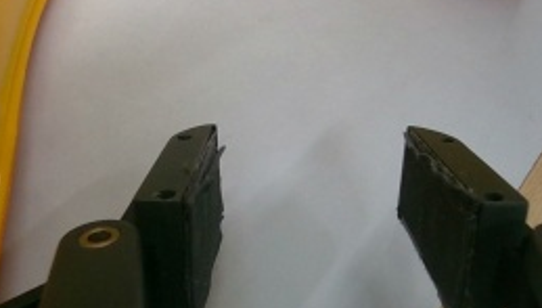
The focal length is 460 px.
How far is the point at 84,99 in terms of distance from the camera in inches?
5.15

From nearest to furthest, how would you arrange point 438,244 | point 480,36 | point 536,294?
point 536,294 → point 438,244 → point 480,36

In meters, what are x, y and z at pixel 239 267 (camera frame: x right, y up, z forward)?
(-0.008, -0.029, 0.115)

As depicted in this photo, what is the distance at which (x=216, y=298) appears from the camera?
110 millimetres

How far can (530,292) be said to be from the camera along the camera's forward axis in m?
0.069

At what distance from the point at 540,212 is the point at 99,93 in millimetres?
140

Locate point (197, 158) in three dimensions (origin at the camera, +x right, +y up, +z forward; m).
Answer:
(-0.014, -0.001, 0.089)

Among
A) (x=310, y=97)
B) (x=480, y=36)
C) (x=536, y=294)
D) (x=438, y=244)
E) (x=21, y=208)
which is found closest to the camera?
(x=536, y=294)

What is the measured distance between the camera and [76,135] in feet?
0.410

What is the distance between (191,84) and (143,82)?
14 mm

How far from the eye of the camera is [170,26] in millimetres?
150

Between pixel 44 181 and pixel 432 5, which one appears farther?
pixel 432 5

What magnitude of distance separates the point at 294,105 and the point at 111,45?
0.194ft

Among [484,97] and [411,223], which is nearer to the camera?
[411,223]

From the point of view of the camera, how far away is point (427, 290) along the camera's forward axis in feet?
0.400

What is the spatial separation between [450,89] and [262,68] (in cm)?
6.8

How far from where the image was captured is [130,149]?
126 millimetres

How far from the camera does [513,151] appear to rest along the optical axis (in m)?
0.152

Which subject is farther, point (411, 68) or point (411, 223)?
point (411, 68)

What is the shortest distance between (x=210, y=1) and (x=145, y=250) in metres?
0.108

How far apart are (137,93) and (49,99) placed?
2.4 cm

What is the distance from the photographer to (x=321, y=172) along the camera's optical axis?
0.134m

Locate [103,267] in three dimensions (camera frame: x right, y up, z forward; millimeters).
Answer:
(-24, -16, 65)
